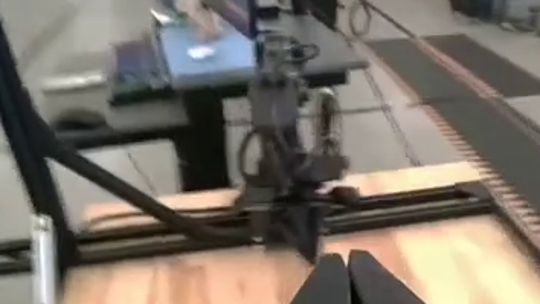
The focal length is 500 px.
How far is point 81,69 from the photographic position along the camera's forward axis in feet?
4.882

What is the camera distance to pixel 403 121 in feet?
10.326

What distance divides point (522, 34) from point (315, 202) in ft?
14.442

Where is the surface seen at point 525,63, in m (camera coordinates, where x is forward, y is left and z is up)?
(3.787, -1.982, 0.682)

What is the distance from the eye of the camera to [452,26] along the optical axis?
466.8 centimetres

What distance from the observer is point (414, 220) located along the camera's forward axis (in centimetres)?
85.7

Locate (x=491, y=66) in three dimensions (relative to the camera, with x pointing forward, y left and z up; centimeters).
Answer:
(378.3, -171.3, 65.4)

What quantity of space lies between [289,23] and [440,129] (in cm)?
182.3

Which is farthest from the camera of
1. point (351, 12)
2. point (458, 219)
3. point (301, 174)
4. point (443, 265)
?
point (351, 12)

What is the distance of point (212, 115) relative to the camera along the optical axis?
1175 mm

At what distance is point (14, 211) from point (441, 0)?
4599 mm

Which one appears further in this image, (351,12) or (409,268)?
(351,12)

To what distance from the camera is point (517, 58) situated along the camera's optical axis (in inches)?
153.50

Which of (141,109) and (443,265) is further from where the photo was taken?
(141,109)

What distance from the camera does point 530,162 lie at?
2.601 metres

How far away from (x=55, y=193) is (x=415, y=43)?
168.59 inches

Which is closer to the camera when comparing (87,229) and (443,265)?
(443,265)

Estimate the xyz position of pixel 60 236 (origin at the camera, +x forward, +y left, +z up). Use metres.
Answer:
(0.788, 0.332, -0.134)

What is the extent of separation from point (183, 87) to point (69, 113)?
0.917ft

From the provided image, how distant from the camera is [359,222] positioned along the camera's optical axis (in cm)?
85.5

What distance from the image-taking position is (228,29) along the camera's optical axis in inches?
55.93

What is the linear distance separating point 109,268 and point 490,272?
60.9 centimetres

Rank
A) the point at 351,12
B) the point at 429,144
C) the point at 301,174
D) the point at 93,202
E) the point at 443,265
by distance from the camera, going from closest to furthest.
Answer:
the point at 301,174, the point at 443,265, the point at 93,202, the point at 429,144, the point at 351,12
